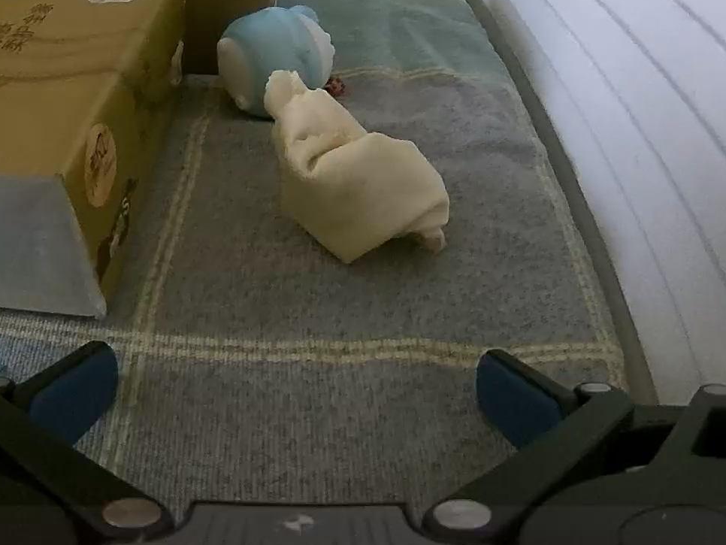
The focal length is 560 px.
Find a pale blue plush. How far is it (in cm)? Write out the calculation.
Position in the image: (276, 55)
Edge pixels: (222, 80), (326, 32)
Size in the image = sqrt((326 - 222)**2 + (80 - 32)**2) = 115 px
True size ~ 4.8 cm
Distance = focal length * true size / size in the image = 560 * 4.8 / 115 = 23.4 cm
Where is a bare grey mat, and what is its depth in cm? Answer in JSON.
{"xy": [318, 293], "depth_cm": 17.4}
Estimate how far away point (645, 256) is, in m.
0.176
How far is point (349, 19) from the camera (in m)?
0.310
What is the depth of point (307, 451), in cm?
13.8
